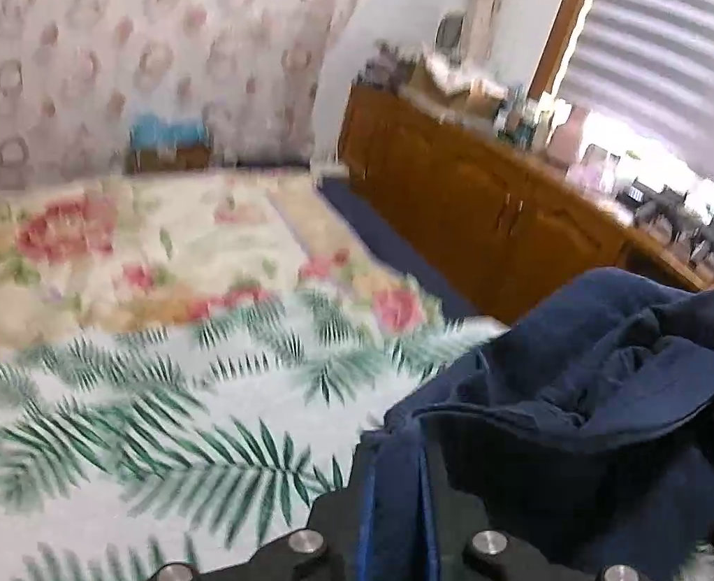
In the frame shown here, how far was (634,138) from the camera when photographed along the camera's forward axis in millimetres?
1298

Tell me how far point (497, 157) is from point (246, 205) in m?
0.829

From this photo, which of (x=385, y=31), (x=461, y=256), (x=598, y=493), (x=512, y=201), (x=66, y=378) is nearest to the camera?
(x=598, y=493)

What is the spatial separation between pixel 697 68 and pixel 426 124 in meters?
1.112

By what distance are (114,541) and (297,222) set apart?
3.153 ft

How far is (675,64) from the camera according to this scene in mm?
1113

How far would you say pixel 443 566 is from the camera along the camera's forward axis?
0.065 m

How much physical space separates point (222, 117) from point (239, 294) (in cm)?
129.6

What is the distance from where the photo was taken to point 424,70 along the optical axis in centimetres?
158.4

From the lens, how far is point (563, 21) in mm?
1416

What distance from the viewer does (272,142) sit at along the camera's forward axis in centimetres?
192.9

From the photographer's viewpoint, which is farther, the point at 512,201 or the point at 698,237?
the point at 512,201

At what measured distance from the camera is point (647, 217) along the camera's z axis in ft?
3.486

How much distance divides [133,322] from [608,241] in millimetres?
1165

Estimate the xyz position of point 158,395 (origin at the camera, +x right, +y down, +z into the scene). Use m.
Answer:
(-0.122, 0.060, 0.237)

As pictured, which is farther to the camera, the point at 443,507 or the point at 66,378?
the point at 66,378

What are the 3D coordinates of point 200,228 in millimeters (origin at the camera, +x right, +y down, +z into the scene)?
(-367, -151, 960)

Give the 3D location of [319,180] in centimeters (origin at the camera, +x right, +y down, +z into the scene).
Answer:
(-12.5, -36.0, 136.6)

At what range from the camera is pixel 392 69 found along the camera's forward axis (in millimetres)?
1778

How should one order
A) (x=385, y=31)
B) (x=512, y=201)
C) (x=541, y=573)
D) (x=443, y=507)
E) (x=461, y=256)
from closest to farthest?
(x=541, y=573), (x=443, y=507), (x=512, y=201), (x=461, y=256), (x=385, y=31)

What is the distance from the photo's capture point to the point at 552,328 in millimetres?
201

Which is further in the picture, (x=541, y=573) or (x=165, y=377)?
(x=165, y=377)

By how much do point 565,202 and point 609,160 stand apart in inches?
12.83
